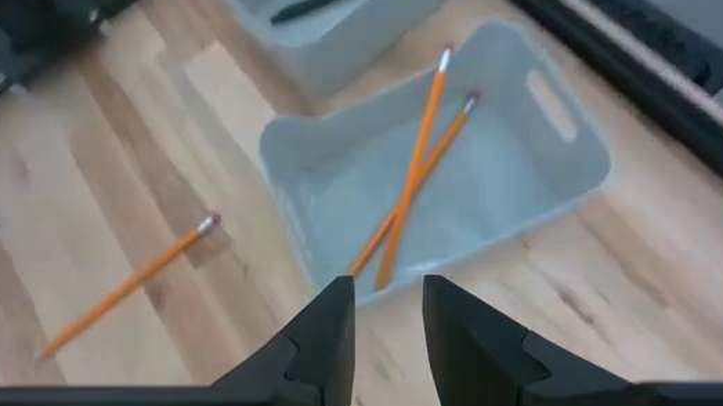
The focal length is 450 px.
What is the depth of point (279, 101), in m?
0.40
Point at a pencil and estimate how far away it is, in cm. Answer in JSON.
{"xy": [118, 294], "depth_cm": 36.3}
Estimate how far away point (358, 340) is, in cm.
32.8
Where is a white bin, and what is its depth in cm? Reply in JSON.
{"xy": [324, 46], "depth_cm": 32.9}
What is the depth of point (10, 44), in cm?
43.6
